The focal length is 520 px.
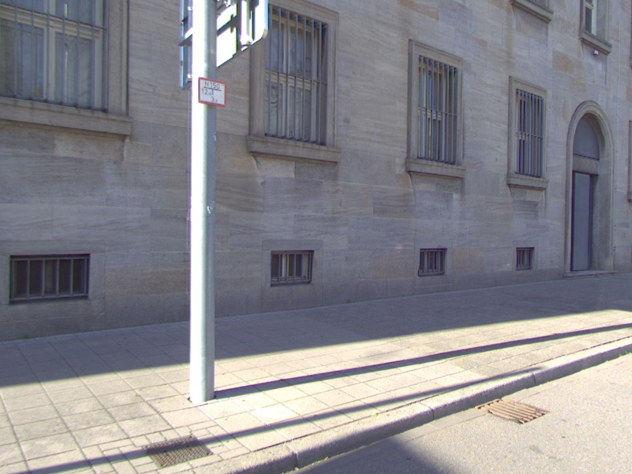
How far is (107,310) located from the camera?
6.59m

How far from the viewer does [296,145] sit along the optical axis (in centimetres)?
808

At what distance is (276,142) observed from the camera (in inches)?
310

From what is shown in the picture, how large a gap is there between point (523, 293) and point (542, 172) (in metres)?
3.67

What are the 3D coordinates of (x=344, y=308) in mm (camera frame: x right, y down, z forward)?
(463, 1090, 8160)

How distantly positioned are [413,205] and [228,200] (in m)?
3.83

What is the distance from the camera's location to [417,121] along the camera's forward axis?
9.74m

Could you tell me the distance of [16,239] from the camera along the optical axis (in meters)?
6.04

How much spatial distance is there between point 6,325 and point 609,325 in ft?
26.0

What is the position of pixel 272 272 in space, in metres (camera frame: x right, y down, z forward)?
(-0.67, 0.53, 8.26)

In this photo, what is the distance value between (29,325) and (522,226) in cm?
1011

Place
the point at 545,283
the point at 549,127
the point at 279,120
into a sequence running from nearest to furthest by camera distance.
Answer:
1. the point at 279,120
2. the point at 545,283
3. the point at 549,127

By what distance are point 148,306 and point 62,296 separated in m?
0.99

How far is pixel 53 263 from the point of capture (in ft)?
21.1

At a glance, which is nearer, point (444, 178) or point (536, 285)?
point (444, 178)

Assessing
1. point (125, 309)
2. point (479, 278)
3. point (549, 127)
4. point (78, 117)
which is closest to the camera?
point (78, 117)

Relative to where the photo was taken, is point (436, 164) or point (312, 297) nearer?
point (312, 297)

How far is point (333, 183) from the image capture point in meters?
8.65

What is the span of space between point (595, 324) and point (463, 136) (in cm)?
462

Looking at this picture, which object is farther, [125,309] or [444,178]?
[444,178]

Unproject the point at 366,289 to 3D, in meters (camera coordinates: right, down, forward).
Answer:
(0.91, 0.89, 9.11)

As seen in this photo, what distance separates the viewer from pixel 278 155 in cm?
797

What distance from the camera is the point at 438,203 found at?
33.6 ft
